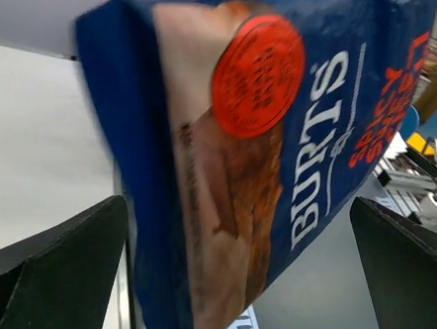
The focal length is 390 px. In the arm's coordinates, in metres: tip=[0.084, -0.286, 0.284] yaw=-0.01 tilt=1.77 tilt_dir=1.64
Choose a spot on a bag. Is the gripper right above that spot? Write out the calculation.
Bag: pixel (265, 145)
Going straight down, the gripper lands at: (241, 208)
Gap right in the image ≈ -0.009 m (measured parallel to the ground, though from here the point appears right of the landing spot)
Gap up in the image ≈ -0.013 m (measured parallel to the ground, though from here the point appears above the landing spot)
Image right, in the arm's axes = (cos(yaw), sin(yaw)) = (cos(-0.01), sin(-0.01)) = (1.000, -0.010)
Image up, in the arm's axes = (-sin(yaw), cos(yaw)) = (0.010, 1.000)
Move = gap right * image right + gap up * image up = -0.009 * (1.000, -0.010) + (-0.013) * (0.010, 1.000) = (-0.009, -0.013) m
New position = tip + move = (0.084, -0.286) + (-0.009, -0.013) = (0.075, -0.299) m
Length of the move = sqrt((-0.009)^2 + (-0.013)^2) = 0.016 m
Lined up (within 0.02 m)? 0.016 < 0.02, so yes
